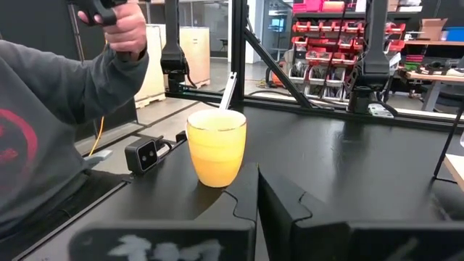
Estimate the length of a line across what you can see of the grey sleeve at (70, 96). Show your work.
True span: about 15.1 cm
Endpoints: (69, 123), (73, 60)
Apparent span = sqrt((73 - 69)^2 + (123 - 60)^2) = 63 px
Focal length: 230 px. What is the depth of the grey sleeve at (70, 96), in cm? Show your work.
Depth = focal length * true span / apparent span = 230 * 15.1 / 63 = 55.1 cm
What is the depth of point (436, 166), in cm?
42.8
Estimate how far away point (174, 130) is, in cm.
264.5
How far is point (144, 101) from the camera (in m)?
3.301
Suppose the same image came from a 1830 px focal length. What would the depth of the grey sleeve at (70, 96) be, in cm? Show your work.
Depth = focal length * true span / apparent span = 1830 * 15.1 / 63 = 438.6 cm
